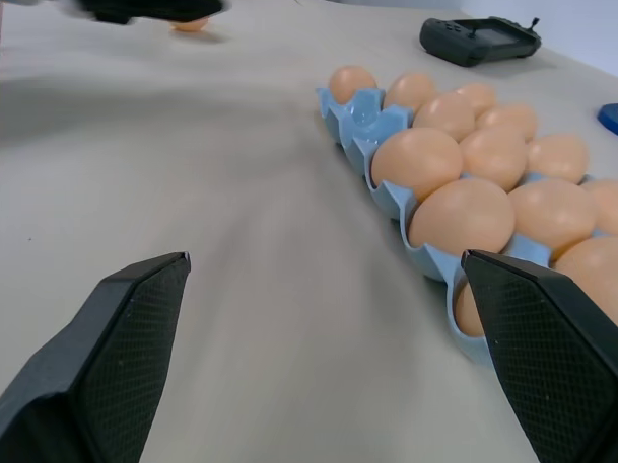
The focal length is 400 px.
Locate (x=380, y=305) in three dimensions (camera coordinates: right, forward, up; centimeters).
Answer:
(3.3, 19.0, -3.5)

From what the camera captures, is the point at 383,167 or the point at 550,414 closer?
the point at 550,414

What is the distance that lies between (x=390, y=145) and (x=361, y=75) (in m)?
0.135

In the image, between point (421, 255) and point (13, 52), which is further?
point (13, 52)

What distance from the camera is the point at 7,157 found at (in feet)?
0.764

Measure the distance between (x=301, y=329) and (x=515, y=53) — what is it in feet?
1.988

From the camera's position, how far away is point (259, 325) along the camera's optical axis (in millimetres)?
169

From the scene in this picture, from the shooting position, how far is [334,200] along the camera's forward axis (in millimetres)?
251

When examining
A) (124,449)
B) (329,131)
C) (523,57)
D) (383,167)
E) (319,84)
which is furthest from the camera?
(523,57)

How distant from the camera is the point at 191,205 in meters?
0.224

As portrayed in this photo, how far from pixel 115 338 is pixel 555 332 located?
0.237 feet

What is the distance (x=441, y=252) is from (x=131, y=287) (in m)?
0.139

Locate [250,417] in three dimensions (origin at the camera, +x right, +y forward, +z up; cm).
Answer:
(-2.0, 13.8, -6.5)

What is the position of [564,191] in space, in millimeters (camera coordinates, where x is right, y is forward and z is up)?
(128, 199, 20)

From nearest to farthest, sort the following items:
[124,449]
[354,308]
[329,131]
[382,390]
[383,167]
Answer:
[124,449] → [382,390] → [354,308] → [383,167] → [329,131]

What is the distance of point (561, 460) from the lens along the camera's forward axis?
6.6cm

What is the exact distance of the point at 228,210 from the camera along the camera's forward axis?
0.226 metres

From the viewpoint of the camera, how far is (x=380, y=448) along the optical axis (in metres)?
0.138

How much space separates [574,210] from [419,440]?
13.4 cm

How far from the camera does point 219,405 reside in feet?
0.458

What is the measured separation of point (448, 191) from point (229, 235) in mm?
112

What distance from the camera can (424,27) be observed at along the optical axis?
22.10 inches

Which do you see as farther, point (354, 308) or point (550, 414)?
point (354, 308)
